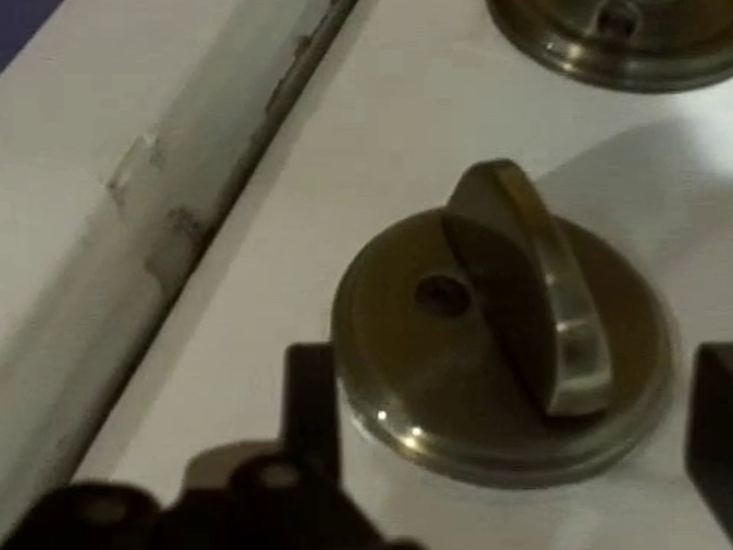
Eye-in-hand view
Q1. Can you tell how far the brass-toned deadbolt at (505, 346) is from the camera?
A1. From where the picture was taken, the brass-toned deadbolt at (505, 346) is about 201 mm away.

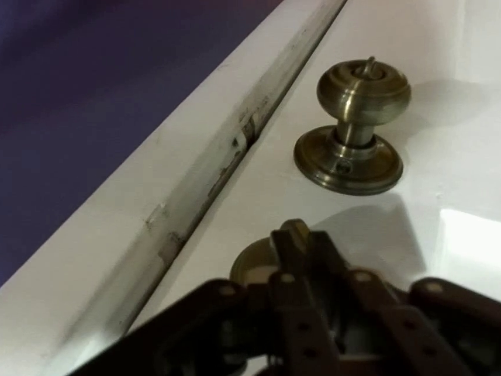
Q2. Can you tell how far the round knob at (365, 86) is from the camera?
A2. From where the picture was taken, the round knob at (365, 86) is about 238 mm away.

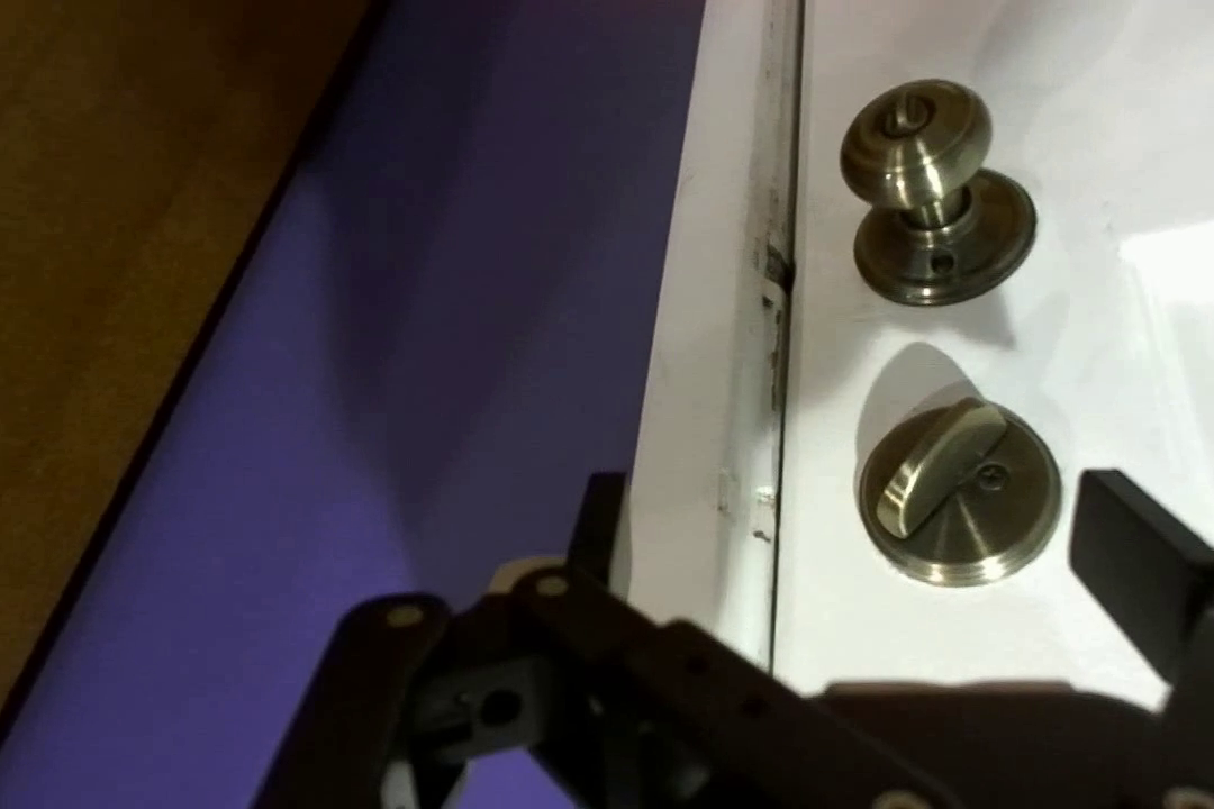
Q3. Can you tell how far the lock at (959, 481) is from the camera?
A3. From where the picture was taken, the lock at (959, 481) is about 263 mm away.

